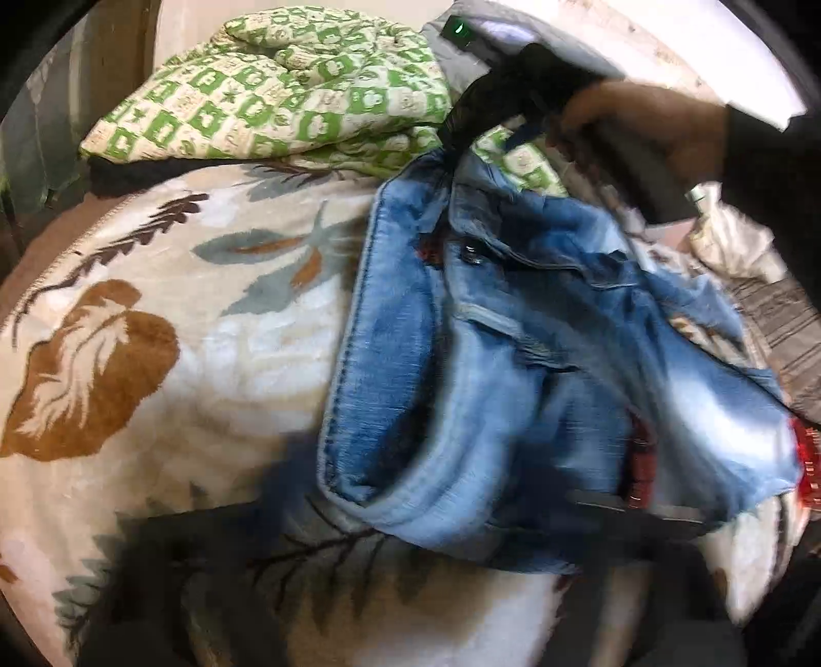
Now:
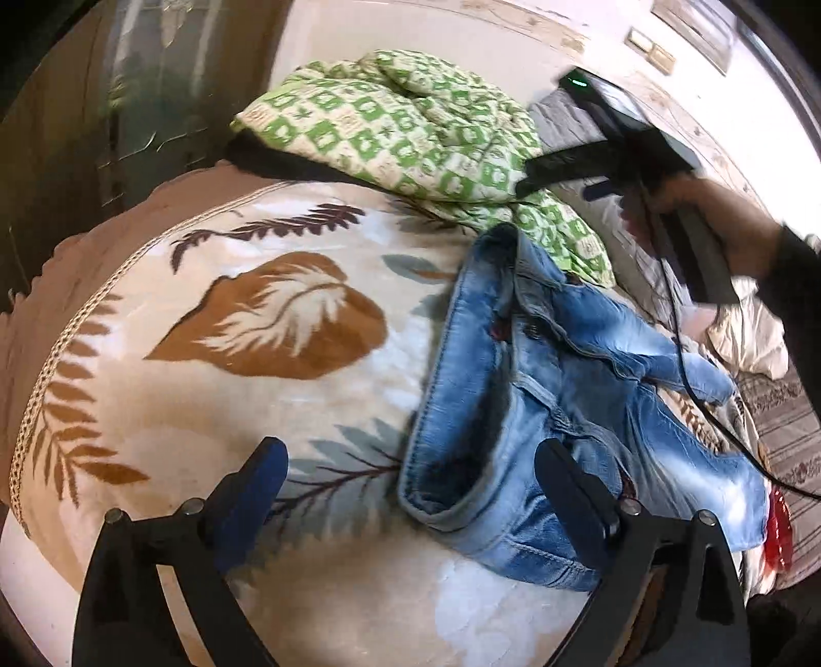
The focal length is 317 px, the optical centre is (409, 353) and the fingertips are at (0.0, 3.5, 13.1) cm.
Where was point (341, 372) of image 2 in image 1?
[114, 438]
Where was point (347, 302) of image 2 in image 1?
[129, 334]
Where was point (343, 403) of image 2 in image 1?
[117, 483]
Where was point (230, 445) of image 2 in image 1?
[48, 544]
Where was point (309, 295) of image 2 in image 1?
[90, 342]
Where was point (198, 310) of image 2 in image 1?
[23, 390]
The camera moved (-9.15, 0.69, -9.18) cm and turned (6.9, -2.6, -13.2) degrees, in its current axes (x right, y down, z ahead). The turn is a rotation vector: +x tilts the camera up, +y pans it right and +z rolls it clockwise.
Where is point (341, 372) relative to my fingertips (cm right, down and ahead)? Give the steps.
Same point in image 1: (114, 438)
Lens distortion: too large to triangulate
Estimated depth ≈ 18.4 cm
Right of the camera = (x - centre x) * depth / focal length = (341 - 409) * 18.4 / 317 = -3.9 cm
Down from the camera = (y - centre y) * depth / focal length = (372 - 353) * 18.4 / 317 = 1.1 cm
Offset = (right, down, depth) - fingertips = (-3.9, 1.1, 18.4) - (0.0, 3.5, 13.1) = (-3.9, -2.4, 5.3) cm
Between the fingers? no
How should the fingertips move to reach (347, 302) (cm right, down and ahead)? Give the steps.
Same point in image 1: (129, 334)
Lens distortion: too large to triangulate
Estimated depth ≈ 21.3 cm
Right of the camera ≈ -4.3 cm
Down from the camera ≈ -3.5 cm
Offset = (right, down, depth) - fingertips = (-4.3, -3.5, 21.3) - (0.0, 3.5, 13.1) = (-4.3, -7.0, 8.2) cm
Between the fingers? no
